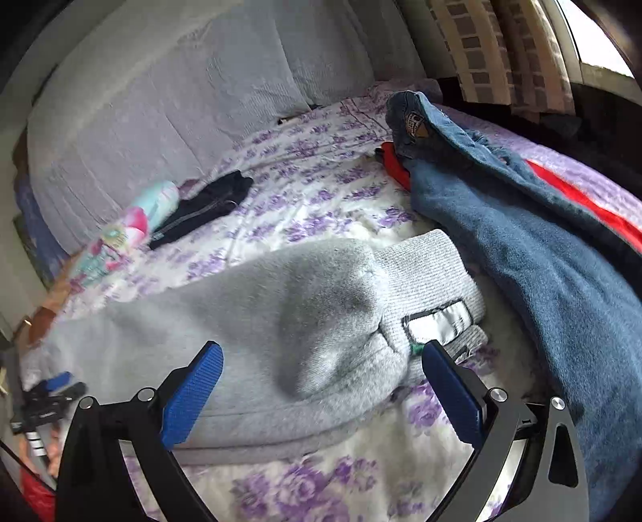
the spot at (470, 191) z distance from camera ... 18.1 cm.
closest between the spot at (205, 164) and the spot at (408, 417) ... The spot at (408, 417).
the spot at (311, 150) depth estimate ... 59.9 cm.
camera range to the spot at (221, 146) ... 74.3 cm.
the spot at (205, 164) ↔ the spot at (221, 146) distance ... 10.5 cm.
